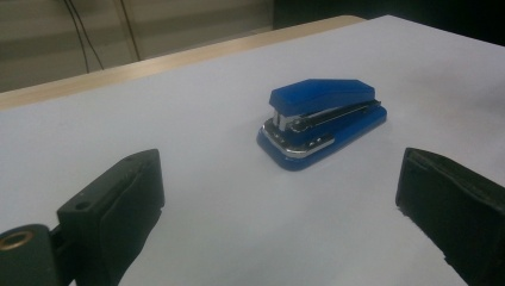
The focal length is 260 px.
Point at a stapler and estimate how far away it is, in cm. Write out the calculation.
Location: (329, 111)
Edge pixels: (260, 146), (366, 84)
Size in pixels = sqrt((366 - 260)^2 + (146 - 84)^2) = 123 px
Physical size ≈ 11.6 cm
Depth = focal length * physical size / size in pixels = 260 * 11.6 / 123 = 24.5 cm
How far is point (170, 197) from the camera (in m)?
0.195
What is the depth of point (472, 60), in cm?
37.5
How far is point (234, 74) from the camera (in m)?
0.339
